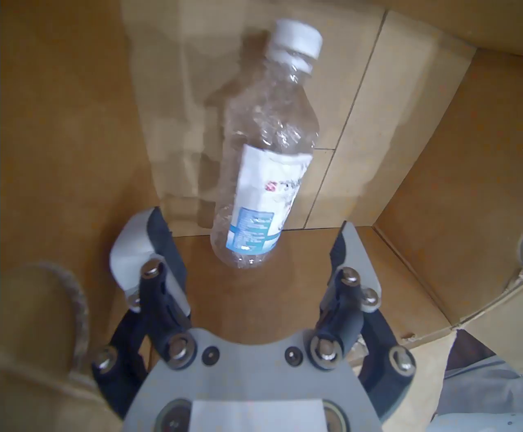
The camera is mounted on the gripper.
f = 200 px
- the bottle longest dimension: 0.18 m
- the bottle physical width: 0.06 m
